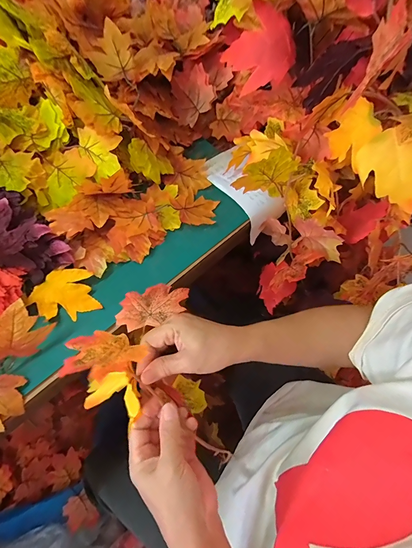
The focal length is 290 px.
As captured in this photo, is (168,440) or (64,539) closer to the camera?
(168,440)

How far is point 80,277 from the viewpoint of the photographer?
40.8 cm

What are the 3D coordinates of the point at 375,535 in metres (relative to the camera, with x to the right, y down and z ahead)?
(0.116, 0.179, 0.200)

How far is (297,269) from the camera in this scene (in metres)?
0.449

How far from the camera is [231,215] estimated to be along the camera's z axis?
19.24 inches

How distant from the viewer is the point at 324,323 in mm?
370

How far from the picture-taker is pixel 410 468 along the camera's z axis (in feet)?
0.684

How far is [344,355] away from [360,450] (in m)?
0.138

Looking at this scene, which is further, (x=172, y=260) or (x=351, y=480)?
(x=172, y=260)

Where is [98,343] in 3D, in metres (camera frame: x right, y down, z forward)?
(-0.116, 0.075, 0.315)

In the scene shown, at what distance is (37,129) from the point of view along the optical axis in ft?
1.477

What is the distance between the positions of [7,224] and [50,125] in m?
0.185

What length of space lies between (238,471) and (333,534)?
191mm

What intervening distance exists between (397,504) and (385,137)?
338mm

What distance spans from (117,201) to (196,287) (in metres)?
0.522

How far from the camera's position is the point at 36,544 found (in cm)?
65.3

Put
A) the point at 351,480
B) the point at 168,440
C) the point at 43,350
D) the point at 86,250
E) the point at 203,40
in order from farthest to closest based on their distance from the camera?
the point at 203,40
the point at 86,250
the point at 43,350
the point at 168,440
the point at 351,480

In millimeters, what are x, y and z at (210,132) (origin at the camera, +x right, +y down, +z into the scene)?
(9, -279, 573)

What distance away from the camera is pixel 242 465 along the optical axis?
0.391 meters

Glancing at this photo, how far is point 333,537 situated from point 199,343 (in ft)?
0.600

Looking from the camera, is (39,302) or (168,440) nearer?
(168,440)

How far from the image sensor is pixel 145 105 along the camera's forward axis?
48.1 cm

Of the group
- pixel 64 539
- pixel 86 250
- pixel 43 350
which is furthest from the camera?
pixel 64 539
